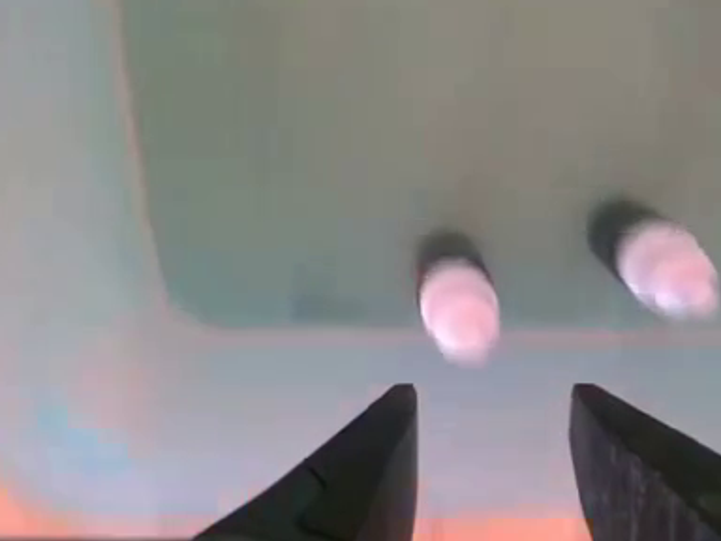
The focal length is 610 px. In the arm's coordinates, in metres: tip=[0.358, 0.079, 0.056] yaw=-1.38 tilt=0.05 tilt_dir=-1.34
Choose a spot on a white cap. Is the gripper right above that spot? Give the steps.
White cap: at (459, 299)
Going straight down, the gripper lands at: (467, 357)
Offset right in the picture ≈ -0.002 m
Offset up in the picture ≈ 0.014 m
Picture right, in the arm's axes = (cos(yaw), sin(yaw)) = (cos(-1.38), sin(-1.38)) = (0.190, -0.982)
Picture up, in the arm's axes = (-sin(yaw), cos(yaw)) = (0.982, 0.190)
Move = offset right × picture right + offset up × picture up = -0.002 × (0.190, -0.982) + 0.014 × (0.982, 0.190) = (0.013, 0.005) m
Goal = tip + move = (0.358, 0.079) + (0.013, 0.005) = (0.371, 0.084) m
Length of the move = √(0.013² + 0.005²) = 0.014 m
Lined up (within 0.02 m)? 0.014 < 0.02, so yes
